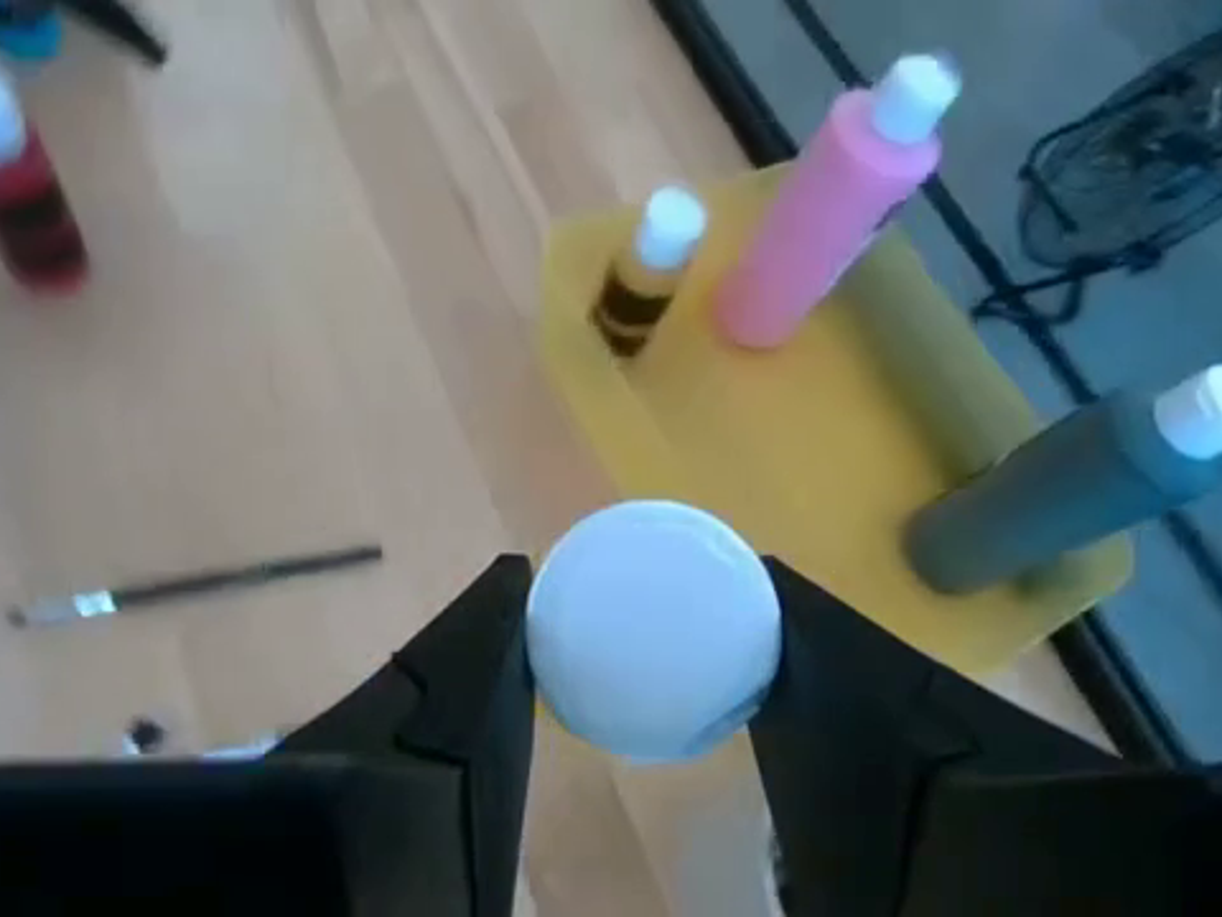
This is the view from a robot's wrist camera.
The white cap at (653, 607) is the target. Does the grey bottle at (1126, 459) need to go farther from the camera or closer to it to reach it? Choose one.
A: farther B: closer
B: closer
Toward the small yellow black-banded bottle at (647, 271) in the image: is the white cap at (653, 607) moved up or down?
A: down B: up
B: up
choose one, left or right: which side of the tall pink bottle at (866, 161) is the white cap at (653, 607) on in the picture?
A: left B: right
A: left
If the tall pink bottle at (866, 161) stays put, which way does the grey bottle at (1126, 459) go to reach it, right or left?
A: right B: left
B: left
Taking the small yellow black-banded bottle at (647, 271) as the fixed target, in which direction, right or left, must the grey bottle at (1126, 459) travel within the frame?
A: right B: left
B: left
